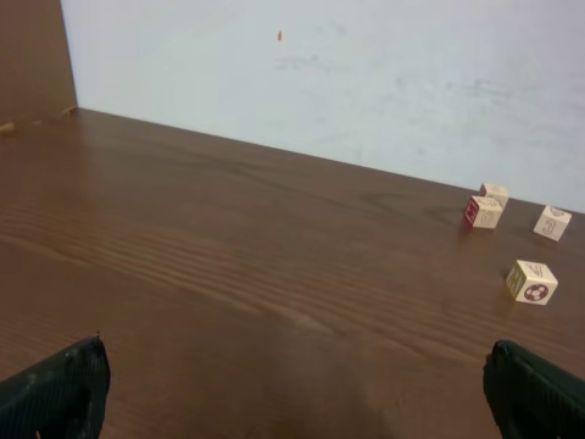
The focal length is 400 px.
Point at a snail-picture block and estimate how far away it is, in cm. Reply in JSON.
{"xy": [531, 282], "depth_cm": 37.2}
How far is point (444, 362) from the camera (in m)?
0.313
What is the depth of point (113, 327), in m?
0.305
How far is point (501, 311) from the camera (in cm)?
37.2
